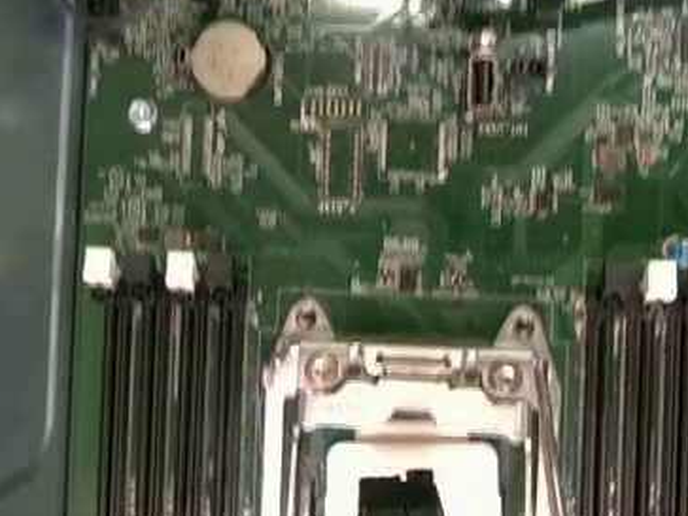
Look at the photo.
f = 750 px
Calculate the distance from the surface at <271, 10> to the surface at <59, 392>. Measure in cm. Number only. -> 11.5
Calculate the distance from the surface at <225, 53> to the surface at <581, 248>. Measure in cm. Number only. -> 10.4
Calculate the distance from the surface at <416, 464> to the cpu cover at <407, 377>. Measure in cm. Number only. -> 2.1
